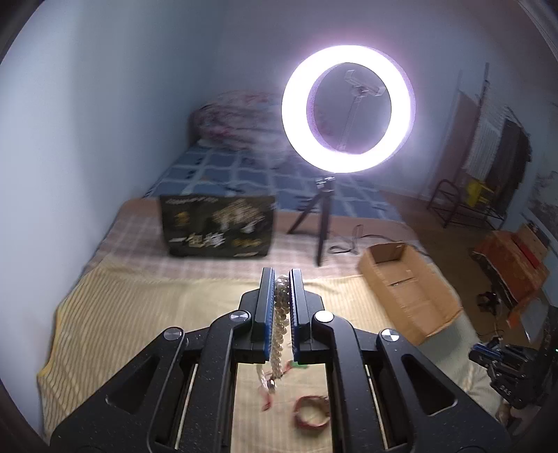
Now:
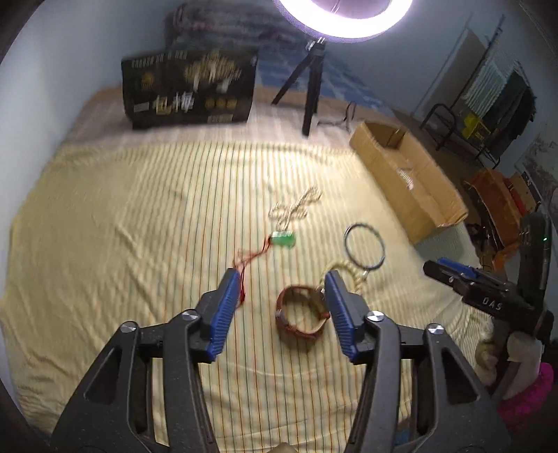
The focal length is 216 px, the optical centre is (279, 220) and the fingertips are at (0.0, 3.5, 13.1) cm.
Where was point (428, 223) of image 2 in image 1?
[420, 334]
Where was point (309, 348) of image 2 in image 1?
[318, 435]
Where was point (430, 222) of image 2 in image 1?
[421, 334]
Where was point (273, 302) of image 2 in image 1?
[292, 407]
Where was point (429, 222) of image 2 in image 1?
[421, 334]
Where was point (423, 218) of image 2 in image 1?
[416, 331]
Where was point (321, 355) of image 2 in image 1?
[326, 439]
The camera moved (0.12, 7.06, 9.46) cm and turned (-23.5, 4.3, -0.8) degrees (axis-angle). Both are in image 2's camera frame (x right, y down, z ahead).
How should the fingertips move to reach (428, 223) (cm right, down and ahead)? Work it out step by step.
Same point in image 1: (420, 334)
Lens distortion: too large to triangulate
Estimated depth ≈ 27.2 cm
Right of the camera ≈ 22.7 cm
Down from the camera ≈ 0.4 cm
Offset = (right, down, depth) - fingertips = (22.7, 0.4, 27.2) - (0.0, 3.5, 13.1) = (22.7, -3.1, 14.1) cm
Would closing now pinch that exact spot? no
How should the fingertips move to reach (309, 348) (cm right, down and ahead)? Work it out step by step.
Same point in image 1: (318, 435)
Lens distortion: too large to triangulate
Estimated depth ≈ 20.3 cm
Right of the camera ≈ 3.2 cm
Down from the camera ≈ 14.0 cm
Offset = (right, down, depth) - fingertips = (3.2, 14.0, 20.3) - (0.0, 3.5, 13.1) = (3.2, 10.5, 7.2) cm
Would closing now pinch that exact spot? no
